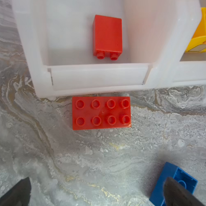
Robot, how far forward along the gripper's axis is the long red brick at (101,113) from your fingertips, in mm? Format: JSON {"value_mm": 65}
